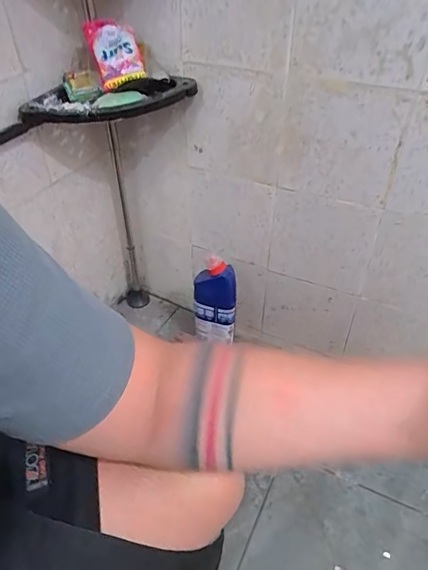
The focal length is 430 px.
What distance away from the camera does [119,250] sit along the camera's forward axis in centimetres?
111.3

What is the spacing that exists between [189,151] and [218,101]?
13.3 centimetres

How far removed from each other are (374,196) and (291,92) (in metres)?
0.24

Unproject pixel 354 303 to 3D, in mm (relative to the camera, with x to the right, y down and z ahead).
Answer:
(292, 38, 893)

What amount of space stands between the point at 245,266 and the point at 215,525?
65.2 cm

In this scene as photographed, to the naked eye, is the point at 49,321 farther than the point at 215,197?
No

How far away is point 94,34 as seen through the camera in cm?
78.1

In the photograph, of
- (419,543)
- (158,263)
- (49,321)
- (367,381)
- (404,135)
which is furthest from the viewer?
(158,263)

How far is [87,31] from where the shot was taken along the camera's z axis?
78.9 centimetres

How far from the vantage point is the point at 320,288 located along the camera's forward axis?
0.92m

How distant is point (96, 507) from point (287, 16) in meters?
0.80

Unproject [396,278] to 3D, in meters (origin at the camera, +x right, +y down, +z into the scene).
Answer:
(0.345, -0.012, 0.811)

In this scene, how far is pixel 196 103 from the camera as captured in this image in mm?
834

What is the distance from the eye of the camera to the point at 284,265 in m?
0.93

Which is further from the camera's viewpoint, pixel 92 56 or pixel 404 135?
pixel 92 56

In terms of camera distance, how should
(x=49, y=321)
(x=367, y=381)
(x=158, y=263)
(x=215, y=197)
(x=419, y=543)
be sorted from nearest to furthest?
(x=49, y=321)
(x=367, y=381)
(x=419, y=543)
(x=215, y=197)
(x=158, y=263)

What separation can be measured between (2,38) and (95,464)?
0.68m

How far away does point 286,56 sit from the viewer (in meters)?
0.76

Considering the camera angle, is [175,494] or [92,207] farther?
[92,207]

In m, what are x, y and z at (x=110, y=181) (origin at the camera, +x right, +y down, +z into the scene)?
(-0.241, -0.243, 1.004)

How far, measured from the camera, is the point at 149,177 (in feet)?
3.30

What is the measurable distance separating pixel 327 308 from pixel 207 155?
1.354ft

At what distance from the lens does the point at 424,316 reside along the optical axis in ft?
2.72
